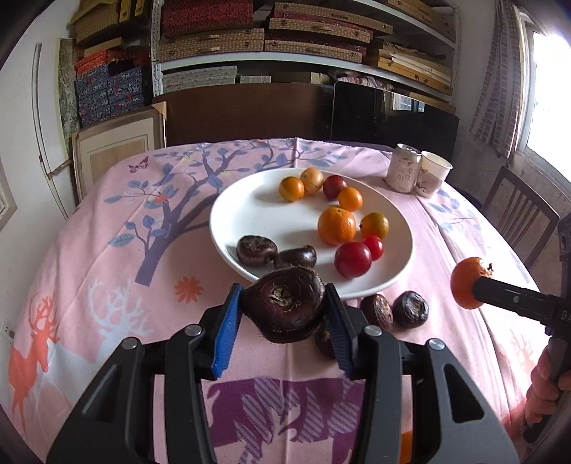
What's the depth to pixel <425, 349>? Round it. around 6 cm
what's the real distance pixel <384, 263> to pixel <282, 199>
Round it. around 18 cm
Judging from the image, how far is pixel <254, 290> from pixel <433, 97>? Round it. around 170 cm
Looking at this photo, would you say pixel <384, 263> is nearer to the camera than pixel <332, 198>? yes
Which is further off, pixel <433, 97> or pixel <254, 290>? pixel <433, 97>
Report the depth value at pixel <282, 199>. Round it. around 33 cm
